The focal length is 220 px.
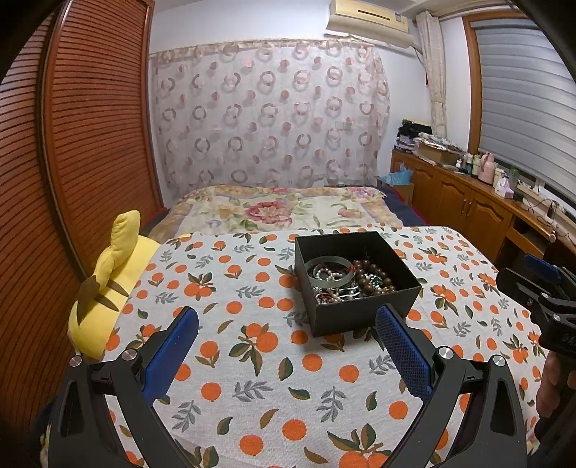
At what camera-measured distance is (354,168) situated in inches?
82.29

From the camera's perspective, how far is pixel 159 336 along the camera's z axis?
0.077 metres

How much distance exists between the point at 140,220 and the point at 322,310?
1097mm

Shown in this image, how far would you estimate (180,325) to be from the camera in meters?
0.089

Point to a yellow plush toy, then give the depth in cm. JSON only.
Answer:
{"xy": [107, 284], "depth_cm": 39.5}

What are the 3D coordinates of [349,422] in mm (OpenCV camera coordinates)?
(56, 161, 147)

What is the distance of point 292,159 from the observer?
2018 mm

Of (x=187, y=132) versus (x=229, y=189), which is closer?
(x=229, y=189)

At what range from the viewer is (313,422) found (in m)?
0.151

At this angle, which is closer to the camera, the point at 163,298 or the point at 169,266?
the point at 163,298

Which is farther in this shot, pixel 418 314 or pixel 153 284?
pixel 153 284

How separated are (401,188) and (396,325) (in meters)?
1.964

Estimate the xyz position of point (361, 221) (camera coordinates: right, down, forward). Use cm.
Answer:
(37.1, -11.8, 107.7)

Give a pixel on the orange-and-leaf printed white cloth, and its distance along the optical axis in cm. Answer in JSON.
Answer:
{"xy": [251, 388], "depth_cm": 18.1}

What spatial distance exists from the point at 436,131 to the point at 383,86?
2.235ft

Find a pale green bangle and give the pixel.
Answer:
(329, 271)

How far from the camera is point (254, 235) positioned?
41.9cm

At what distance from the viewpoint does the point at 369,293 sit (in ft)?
0.850

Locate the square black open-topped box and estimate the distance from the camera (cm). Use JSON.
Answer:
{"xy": [354, 282], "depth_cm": 28.9}

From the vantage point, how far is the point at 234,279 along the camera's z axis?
1.034 ft

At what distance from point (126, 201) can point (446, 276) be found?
1.169 m
